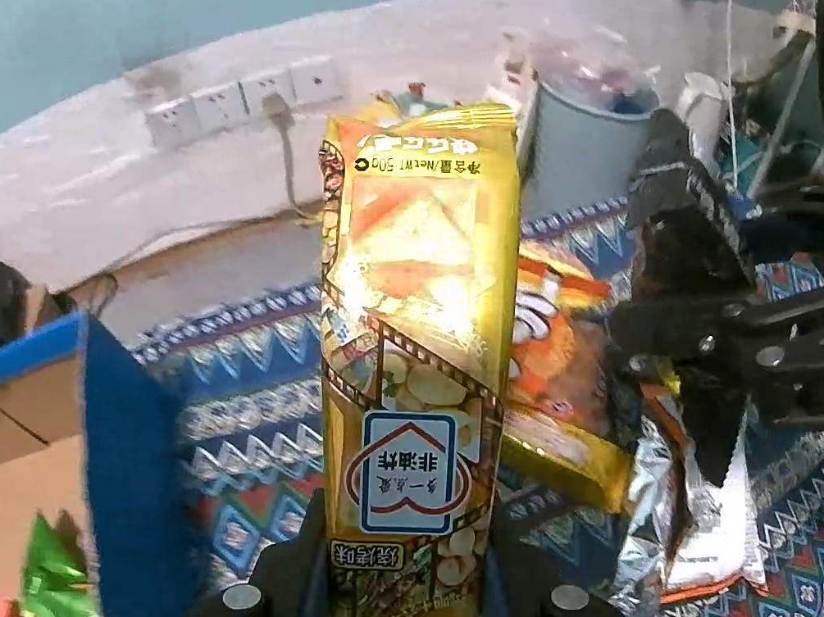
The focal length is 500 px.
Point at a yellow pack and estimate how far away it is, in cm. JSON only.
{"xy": [420, 224], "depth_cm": 9.8}
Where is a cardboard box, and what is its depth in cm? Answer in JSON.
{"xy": [56, 424], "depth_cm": 31.4}
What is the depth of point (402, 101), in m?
0.77
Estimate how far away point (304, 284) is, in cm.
38.2
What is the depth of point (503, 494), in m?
0.32
